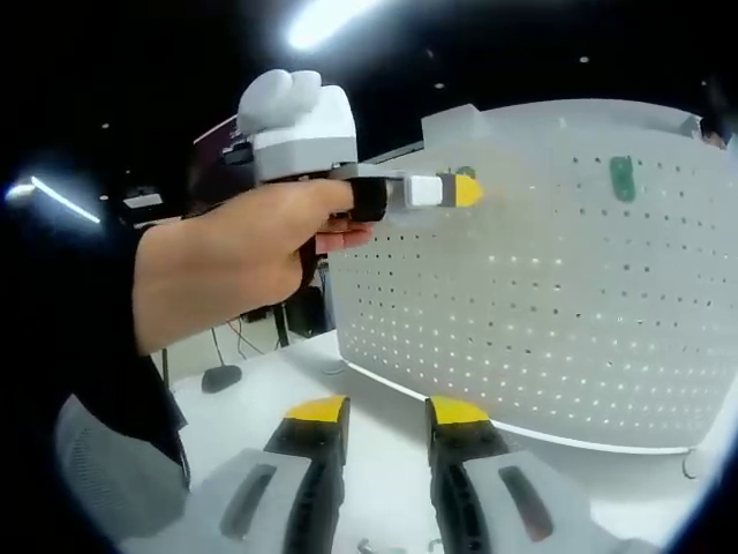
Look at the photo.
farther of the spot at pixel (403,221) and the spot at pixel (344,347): The spot at pixel (344,347)
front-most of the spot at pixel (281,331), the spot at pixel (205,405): The spot at pixel (205,405)
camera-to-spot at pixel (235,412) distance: 0.320m
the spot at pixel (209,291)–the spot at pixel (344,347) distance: 0.414m
